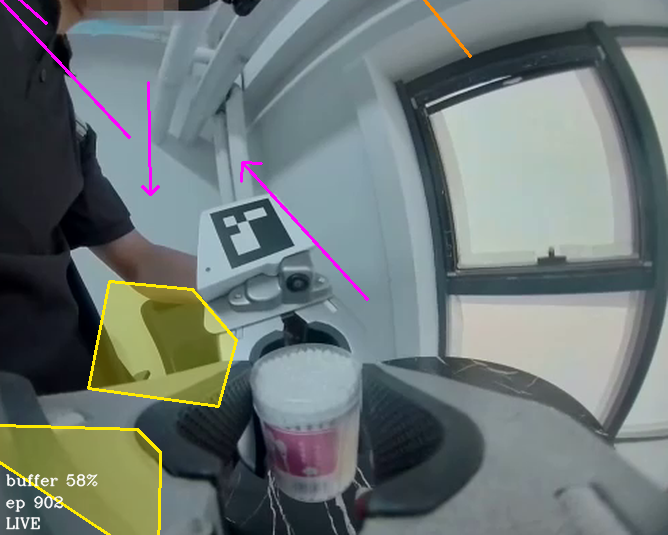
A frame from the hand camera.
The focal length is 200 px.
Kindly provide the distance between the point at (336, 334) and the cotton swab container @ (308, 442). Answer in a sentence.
As the crow flies, the point at (336, 334) to the cotton swab container @ (308, 442) is 86 millimeters.
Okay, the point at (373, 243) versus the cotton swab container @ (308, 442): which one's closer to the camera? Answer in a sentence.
Comparing the point at (373, 243) and the cotton swab container @ (308, 442), the smaller distance from the camera belongs to the cotton swab container @ (308, 442).
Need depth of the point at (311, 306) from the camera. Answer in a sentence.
In camera coordinates, the point at (311, 306) has a depth of 160 millimeters.
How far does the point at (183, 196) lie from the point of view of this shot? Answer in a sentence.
The camera is separated from the point at (183, 196) by 1027 millimeters.
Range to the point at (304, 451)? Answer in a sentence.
The point at (304, 451) has a depth from the camera of 73 millimeters.
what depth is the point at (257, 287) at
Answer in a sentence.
The distance from the camera to the point at (257, 287) is 142 millimeters.
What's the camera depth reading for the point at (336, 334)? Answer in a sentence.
The point at (336, 334) lies at roughly 153 millimeters from the camera.
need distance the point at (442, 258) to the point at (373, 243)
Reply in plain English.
Straight-line distance, the point at (442, 258) to the point at (373, 243): 329 millimeters.
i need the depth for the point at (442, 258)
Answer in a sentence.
The distance between the lens and the point at (442, 258) is 806 millimeters.
